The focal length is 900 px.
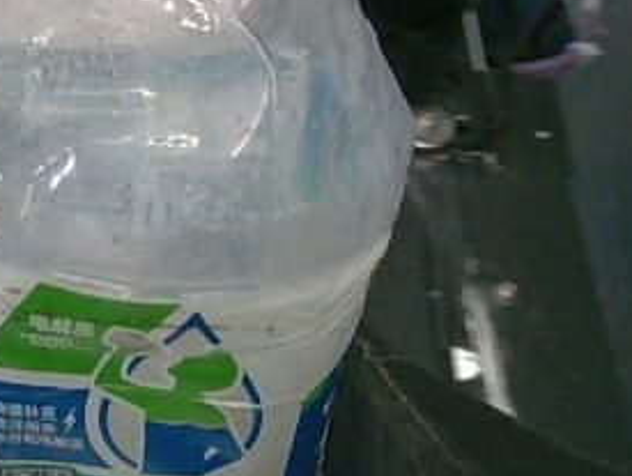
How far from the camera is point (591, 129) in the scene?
516mm

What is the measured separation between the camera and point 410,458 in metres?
0.095

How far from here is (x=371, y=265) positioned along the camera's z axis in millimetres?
108

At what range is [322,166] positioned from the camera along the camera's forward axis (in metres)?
0.097

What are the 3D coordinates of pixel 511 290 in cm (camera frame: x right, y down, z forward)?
(9.0, 2.5, 45.1)

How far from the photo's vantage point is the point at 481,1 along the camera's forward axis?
55.4 cm

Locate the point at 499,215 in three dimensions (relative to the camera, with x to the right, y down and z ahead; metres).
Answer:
(0.090, -0.012, 0.474)

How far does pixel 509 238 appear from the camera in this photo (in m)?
0.467

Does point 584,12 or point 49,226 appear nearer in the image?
point 49,226

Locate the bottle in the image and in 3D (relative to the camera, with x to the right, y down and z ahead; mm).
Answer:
[127, 226], at (-19, -1, 89)

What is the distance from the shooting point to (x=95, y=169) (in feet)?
0.289

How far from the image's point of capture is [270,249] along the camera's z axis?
95 millimetres

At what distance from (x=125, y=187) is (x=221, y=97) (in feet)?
0.044

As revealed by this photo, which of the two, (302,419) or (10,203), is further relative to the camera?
(302,419)

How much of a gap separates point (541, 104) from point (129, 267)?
0.455 metres

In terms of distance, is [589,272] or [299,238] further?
[589,272]

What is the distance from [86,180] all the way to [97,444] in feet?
0.122

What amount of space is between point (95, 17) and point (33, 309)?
3.2cm
